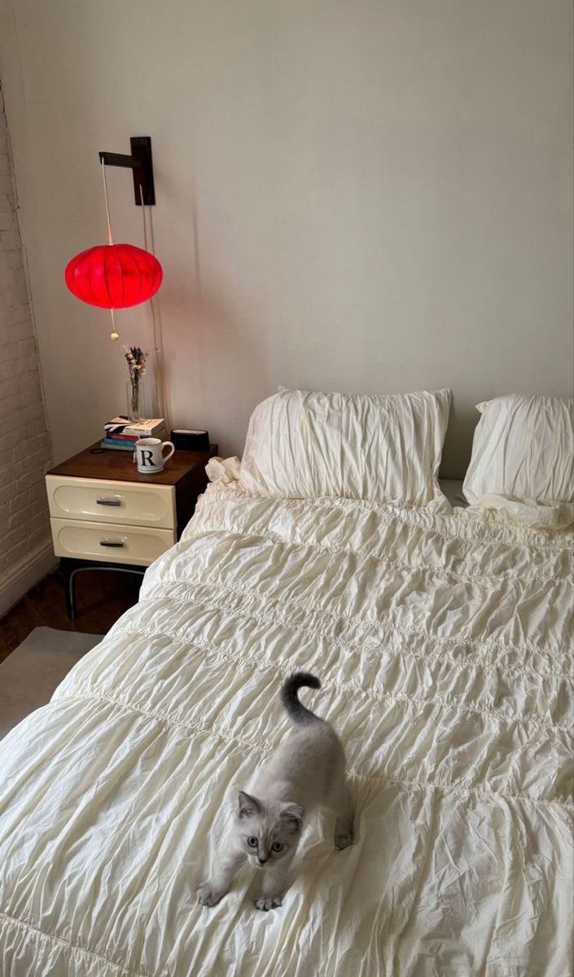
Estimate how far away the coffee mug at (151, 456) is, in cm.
235.2
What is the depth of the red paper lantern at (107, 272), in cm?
219.1
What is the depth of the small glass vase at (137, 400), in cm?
269.1
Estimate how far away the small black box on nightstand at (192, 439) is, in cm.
258.8
